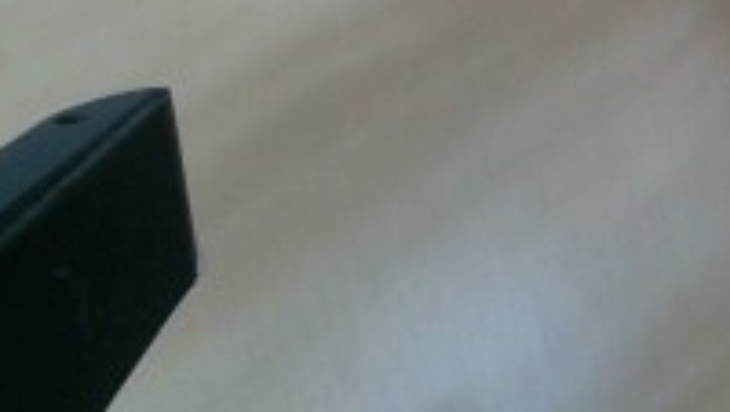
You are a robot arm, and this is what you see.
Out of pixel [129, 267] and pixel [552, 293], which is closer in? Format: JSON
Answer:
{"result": "pixel [129, 267]"}
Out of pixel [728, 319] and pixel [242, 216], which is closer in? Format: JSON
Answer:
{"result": "pixel [728, 319]"}
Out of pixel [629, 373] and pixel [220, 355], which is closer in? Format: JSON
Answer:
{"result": "pixel [629, 373]"}
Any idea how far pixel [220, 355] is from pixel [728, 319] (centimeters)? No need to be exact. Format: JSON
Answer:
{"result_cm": 11}
